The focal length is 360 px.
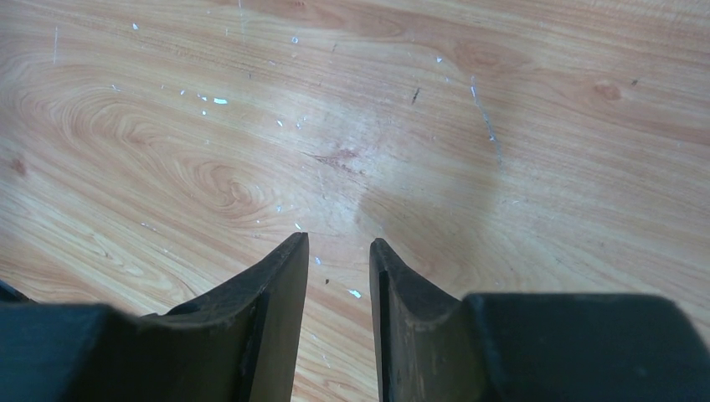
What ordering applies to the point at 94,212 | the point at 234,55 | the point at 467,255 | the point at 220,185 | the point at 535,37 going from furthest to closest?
the point at 94,212 > the point at 220,185 > the point at 234,55 > the point at 467,255 > the point at 535,37

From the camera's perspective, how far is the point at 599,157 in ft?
0.452

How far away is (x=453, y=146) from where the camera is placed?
0.156m

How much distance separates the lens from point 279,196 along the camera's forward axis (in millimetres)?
193

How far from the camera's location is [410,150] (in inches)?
6.42

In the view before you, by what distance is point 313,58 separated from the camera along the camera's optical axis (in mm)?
170

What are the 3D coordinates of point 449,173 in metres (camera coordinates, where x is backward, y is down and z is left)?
(-0.159, -0.011, -0.043)

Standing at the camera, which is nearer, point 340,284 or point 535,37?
point 535,37

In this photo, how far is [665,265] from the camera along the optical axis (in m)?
0.138

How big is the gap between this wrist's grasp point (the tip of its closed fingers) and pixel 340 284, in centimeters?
5.0

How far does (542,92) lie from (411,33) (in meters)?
0.058

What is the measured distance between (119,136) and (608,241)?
0.884 feet

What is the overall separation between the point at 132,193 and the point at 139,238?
0.031 metres

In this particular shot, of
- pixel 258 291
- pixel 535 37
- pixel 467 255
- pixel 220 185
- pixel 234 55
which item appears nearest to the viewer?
pixel 258 291

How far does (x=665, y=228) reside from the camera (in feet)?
0.443

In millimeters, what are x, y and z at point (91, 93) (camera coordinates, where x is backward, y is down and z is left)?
(-226, -67, 165)

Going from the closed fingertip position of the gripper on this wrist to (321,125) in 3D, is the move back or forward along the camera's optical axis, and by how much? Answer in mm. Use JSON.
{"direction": "forward", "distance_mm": 26}

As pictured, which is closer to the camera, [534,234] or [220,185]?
[534,234]

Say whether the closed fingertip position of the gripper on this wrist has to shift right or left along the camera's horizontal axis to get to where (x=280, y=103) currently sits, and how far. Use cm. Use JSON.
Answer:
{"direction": "left", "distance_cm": 3.0}

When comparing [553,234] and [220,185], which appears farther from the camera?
[220,185]

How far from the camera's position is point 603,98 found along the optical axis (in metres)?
0.133

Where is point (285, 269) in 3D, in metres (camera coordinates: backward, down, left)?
(-0.104, 0.020, 0.019)

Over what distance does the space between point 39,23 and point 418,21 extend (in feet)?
0.803

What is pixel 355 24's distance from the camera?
16.0 centimetres

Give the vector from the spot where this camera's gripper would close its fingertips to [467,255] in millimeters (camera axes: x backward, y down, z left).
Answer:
(-14, 8, -59)
